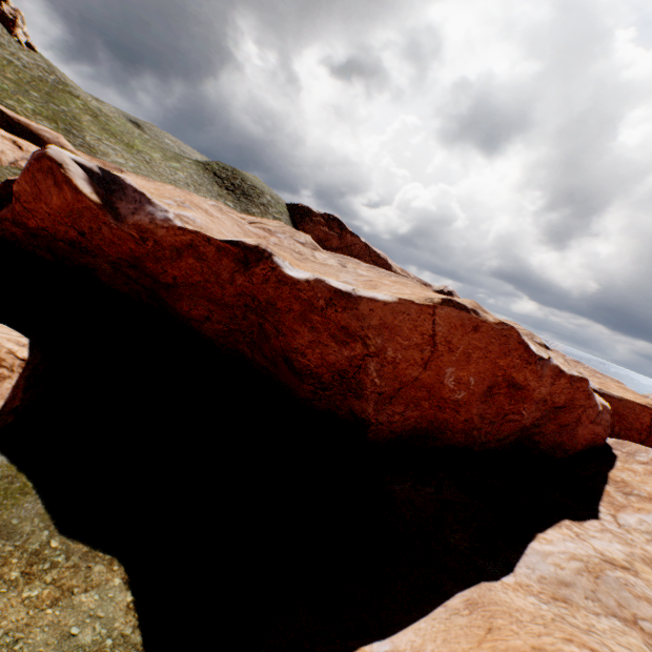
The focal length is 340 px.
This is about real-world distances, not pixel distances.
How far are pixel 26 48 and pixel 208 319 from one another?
64.2 meters

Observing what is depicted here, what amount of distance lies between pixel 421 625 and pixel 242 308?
13492 millimetres

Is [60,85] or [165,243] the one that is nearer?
[165,243]

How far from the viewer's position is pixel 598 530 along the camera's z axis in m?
15.5

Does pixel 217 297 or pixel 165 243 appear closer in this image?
pixel 165 243

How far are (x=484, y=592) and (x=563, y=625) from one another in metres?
2.06

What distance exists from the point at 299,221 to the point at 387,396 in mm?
51464

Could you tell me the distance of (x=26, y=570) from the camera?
790cm

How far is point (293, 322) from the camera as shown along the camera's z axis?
15.2 meters

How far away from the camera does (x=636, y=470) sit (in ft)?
70.2

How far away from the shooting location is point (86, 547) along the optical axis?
880 centimetres

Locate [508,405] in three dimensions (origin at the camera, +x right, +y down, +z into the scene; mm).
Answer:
(10406, 4501, 19110)

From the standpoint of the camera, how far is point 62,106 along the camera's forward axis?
40968 mm

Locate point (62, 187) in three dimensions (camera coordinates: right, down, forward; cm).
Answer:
(-1180, -622, 1516)

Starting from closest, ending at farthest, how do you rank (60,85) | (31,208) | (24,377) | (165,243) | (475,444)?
1. (24,377)
2. (165,243)
3. (31,208)
4. (475,444)
5. (60,85)

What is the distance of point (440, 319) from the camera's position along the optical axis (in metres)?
15.1

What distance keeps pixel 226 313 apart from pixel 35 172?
10380 mm

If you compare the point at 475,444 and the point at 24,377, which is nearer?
the point at 24,377

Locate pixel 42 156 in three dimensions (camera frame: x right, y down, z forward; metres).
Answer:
(-12.43, -7.47, 14.84)

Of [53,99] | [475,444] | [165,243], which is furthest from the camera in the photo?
[53,99]

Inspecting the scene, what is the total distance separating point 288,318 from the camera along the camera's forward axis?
1520 centimetres

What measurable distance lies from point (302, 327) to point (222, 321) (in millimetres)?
4894

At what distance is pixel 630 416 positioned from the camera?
1242 inches
